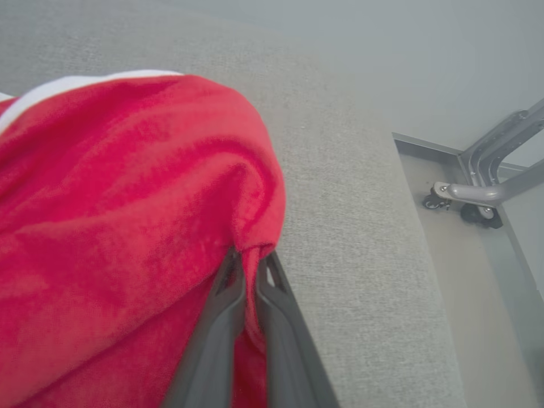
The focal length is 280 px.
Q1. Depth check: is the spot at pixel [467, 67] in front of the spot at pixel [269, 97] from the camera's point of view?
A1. no

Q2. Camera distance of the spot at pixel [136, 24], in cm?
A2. About 24.4 cm.

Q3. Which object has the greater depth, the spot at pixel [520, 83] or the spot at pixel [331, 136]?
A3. The spot at pixel [520, 83] is further away.

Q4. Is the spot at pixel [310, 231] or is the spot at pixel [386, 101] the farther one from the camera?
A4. The spot at pixel [386, 101] is the more distant one.

